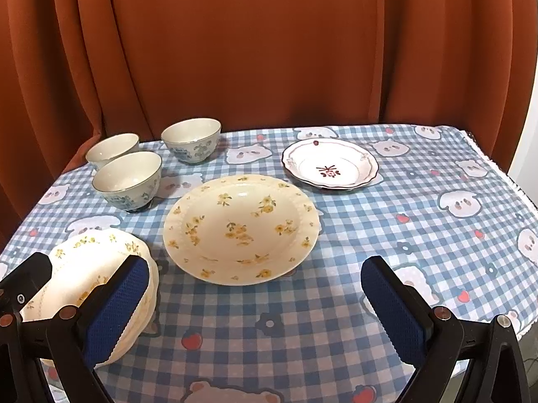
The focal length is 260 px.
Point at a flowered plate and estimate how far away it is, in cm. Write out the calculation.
Pixel: (245, 229)
Endpoints: (165, 245), (317, 214)
Size in the image = √((317 − 165)² + (245 − 214)²) = 155 px
Real size ≈ 20.3 cm
Distance from the camera = focal length × real size / size in the image = 260 × 20.3 / 155 = 34.1 cm
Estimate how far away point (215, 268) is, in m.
0.273
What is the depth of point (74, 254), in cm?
30.2
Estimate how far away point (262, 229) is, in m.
0.356
